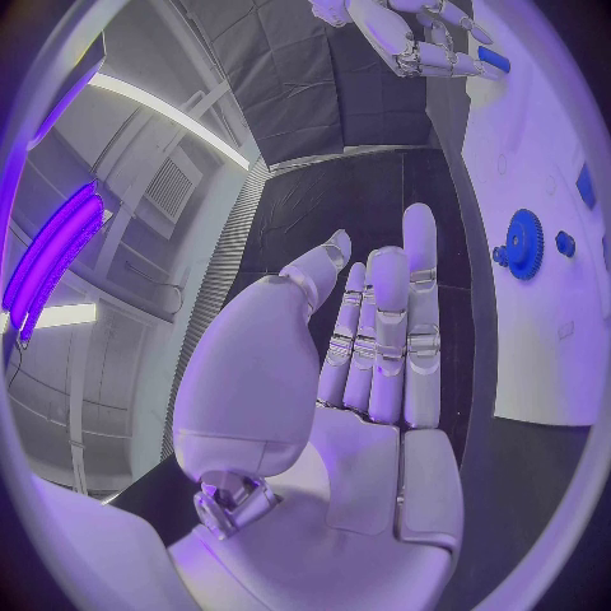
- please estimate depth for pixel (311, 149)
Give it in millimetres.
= 1017
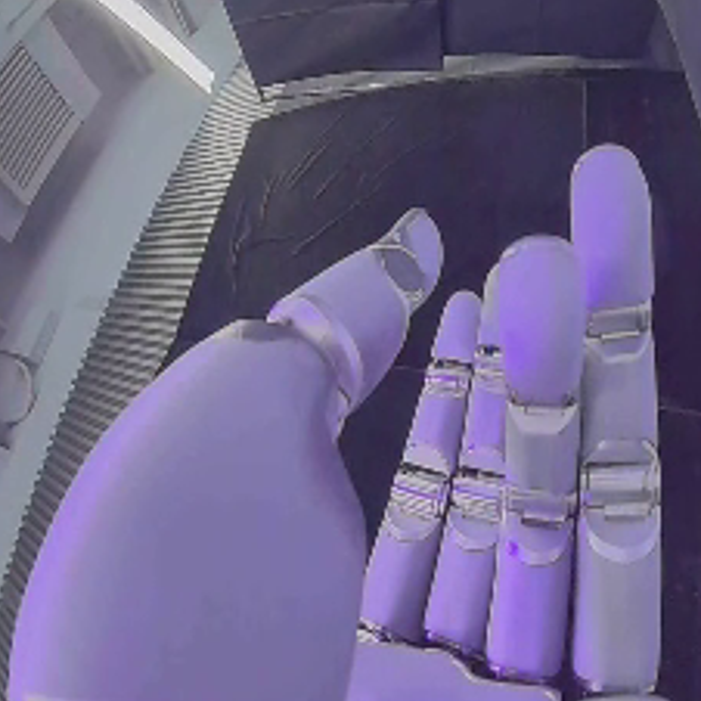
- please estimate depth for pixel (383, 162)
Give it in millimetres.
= 1041
